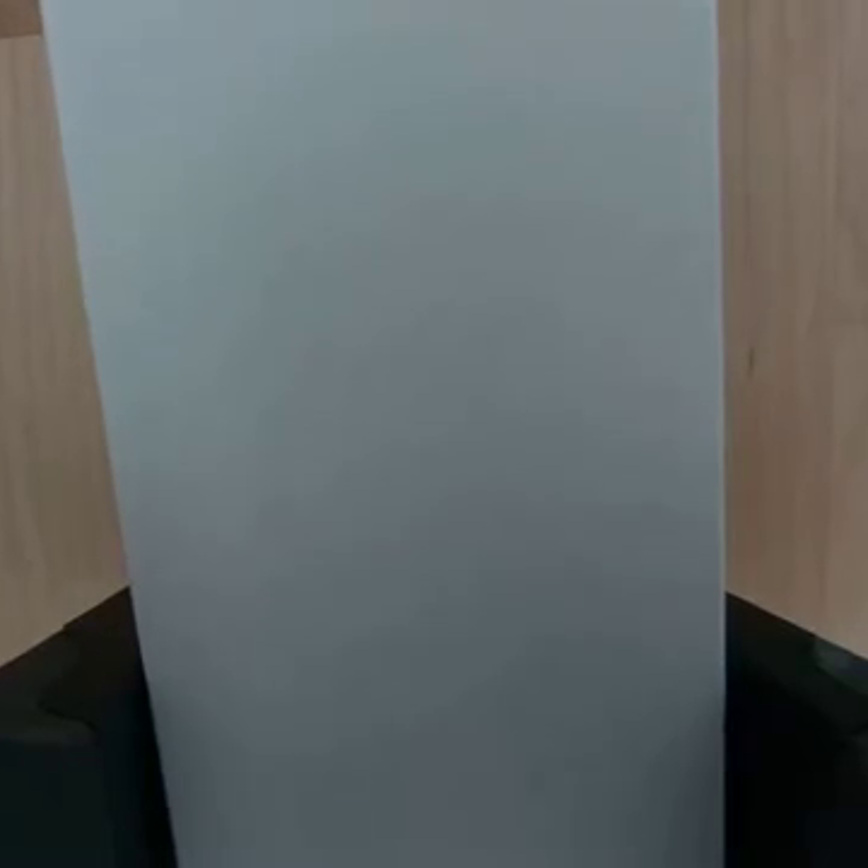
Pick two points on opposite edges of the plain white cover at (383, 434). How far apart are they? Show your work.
Actual size ≈ 4.9 cm
Opposite edges: (107, 434), (722, 434)
Apparent size = 722 - 107 = 615 px
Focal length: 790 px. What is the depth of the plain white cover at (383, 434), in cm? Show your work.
Depth = focal length × actual size / apparent size = 790 × 4.9 / 615 = 6.3 cm
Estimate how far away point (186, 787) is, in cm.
6.9
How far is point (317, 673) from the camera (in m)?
0.066
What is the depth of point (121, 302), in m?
0.062
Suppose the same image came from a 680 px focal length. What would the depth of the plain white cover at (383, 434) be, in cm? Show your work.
Depth = focal length × actual size / apparent size = 680 × 4.9 / 615 = 5.4 cm
